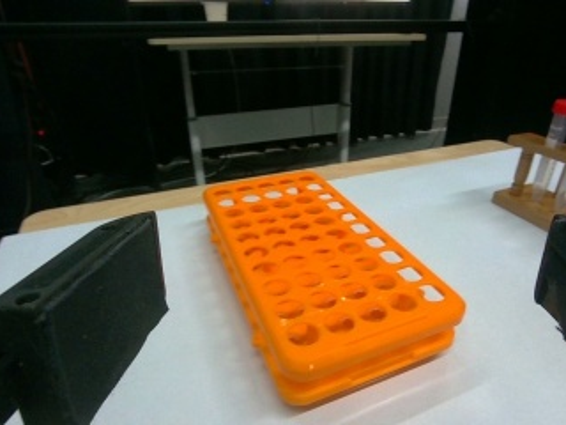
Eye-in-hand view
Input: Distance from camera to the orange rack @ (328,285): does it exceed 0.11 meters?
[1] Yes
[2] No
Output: [1]
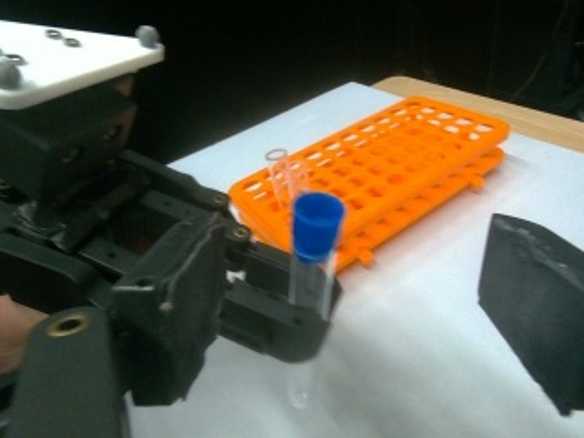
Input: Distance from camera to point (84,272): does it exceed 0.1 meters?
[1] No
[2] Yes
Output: [2]
